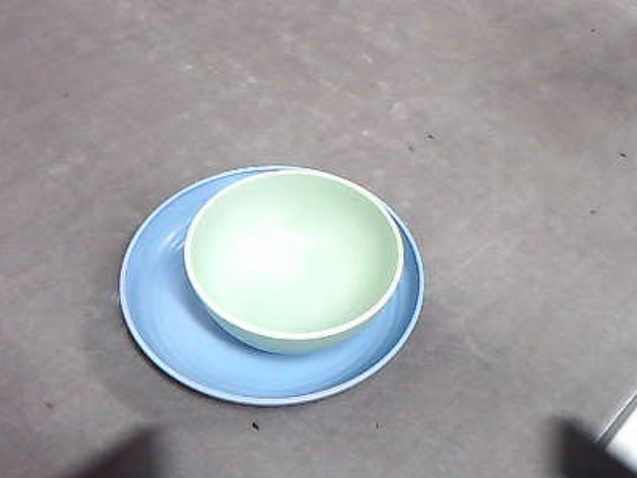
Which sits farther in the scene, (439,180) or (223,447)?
(439,180)

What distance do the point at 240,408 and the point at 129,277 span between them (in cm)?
11.6

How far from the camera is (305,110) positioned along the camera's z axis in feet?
2.09

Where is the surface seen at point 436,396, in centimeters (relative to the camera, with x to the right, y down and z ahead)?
(7.5, 10.1, 45.5)

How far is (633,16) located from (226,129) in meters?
0.45

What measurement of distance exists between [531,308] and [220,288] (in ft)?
0.71

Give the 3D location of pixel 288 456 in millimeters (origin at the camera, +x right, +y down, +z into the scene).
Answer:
(-18, 130, 426)

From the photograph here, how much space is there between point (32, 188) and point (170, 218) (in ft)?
0.39

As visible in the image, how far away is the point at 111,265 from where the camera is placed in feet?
1.70

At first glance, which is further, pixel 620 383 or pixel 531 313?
pixel 531 313

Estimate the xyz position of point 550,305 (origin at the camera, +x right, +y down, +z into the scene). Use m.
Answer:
(0.165, 0.047, 0.504)

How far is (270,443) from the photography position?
1.415ft

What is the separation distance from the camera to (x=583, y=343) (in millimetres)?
482

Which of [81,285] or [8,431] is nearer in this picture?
[8,431]

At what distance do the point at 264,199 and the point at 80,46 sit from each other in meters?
0.28

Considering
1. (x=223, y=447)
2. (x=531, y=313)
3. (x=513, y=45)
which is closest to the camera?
(x=223, y=447)

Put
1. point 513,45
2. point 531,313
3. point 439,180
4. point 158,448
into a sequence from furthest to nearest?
point 513,45 > point 439,180 > point 531,313 > point 158,448

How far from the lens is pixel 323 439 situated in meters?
0.43

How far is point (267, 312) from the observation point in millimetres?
485

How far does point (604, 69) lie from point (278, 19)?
0.32 m

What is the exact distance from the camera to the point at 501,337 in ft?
1.59

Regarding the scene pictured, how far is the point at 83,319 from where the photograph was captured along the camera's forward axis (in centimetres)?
48.8

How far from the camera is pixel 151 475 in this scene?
0.350ft
